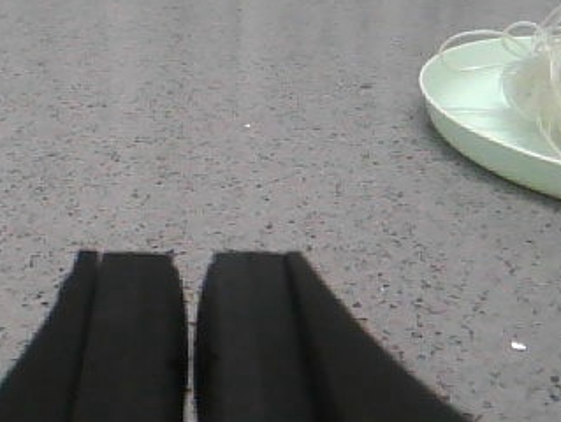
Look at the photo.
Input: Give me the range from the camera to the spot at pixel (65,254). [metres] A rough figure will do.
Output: 0.30 metres
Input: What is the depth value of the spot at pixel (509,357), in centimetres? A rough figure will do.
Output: 27 centimetres
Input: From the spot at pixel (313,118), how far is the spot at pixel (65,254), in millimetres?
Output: 163 millimetres
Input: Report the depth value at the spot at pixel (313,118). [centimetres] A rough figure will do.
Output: 42 centimetres
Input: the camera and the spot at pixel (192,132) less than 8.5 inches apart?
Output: No
